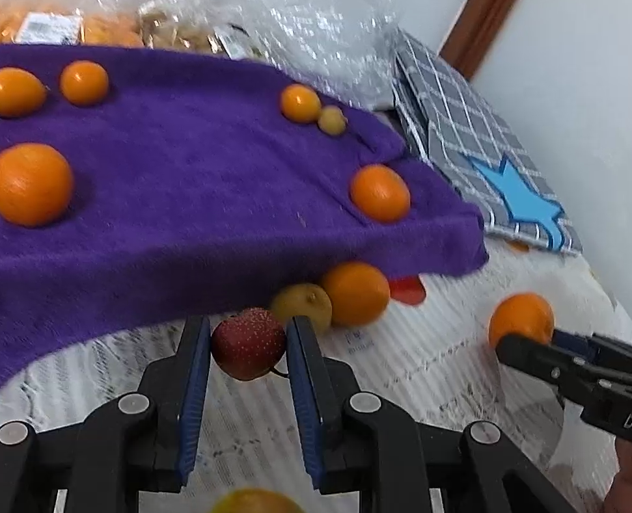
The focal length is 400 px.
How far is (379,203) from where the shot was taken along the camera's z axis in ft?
0.838

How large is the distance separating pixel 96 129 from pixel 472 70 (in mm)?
675

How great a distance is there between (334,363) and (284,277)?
0.078 m

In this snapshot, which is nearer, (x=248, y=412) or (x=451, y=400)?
(x=248, y=412)

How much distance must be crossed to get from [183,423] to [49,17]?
35.8cm

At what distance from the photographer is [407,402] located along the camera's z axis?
183 millimetres

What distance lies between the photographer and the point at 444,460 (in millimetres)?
72

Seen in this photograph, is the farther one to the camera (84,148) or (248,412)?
(84,148)

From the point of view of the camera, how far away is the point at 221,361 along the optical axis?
114 mm

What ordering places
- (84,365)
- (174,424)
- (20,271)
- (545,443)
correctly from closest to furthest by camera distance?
(174,424)
(20,271)
(84,365)
(545,443)

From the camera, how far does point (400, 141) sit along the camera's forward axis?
1.045ft

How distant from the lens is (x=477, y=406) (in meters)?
0.201

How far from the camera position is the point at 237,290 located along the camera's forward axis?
0.164m

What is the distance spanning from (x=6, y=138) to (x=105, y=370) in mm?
155

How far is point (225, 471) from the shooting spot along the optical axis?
126 mm

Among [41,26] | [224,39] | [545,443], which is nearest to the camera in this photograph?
[545,443]

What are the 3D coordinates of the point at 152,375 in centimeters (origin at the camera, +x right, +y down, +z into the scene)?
(-3.8, 2.9, 8.6)

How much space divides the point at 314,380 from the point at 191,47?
33.0cm

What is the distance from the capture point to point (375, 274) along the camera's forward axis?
19.4 centimetres

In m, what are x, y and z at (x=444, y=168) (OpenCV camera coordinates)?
(0.127, -0.083, 0.369)

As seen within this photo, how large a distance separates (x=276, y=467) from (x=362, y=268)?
0.098m

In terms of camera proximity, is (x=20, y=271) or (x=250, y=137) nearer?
(x=20, y=271)

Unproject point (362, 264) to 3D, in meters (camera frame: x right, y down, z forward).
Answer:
(0.023, 0.004, 0.195)
